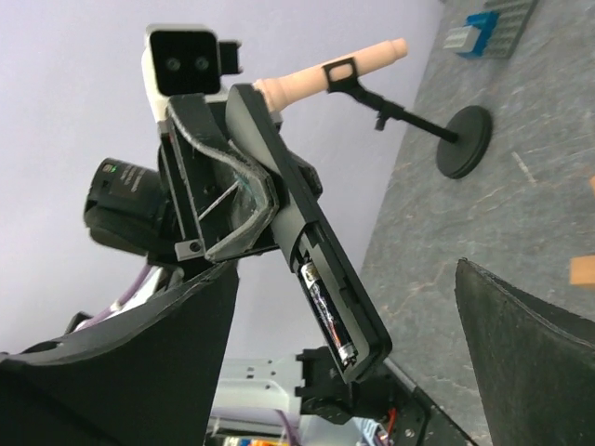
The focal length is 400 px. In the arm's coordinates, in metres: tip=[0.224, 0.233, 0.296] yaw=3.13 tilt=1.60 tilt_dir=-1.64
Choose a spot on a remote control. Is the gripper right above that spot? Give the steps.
Remote control: pixel (311, 243)
Where the gripper would land: (344, 270)
Gap right in the image ≈ -0.005 m
Gap up in the image ≈ 0.011 m
Image right, in the arm's axes = (cos(yaw), sin(yaw)) = (cos(3.13), sin(3.13)) = (-1.000, 0.012)
Image up, in the arm's axes = (-sin(yaw), cos(yaw)) = (-0.012, -1.000)
Move = gap right × image right + gap up × image up = -0.005 × (-1.000, 0.012) + 0.011 × (-0.012, -1.000) = (0.005, -0.011) m
New position = tip + move = (0.224, 0.233) + (0.005, -0.011) = (0.229, 0.222) m
Length of the move = √(0.005² + (-0.011)²) = 0.012 m
Lined up (within 0.02 m)? 0.012 < 0.02, so yes
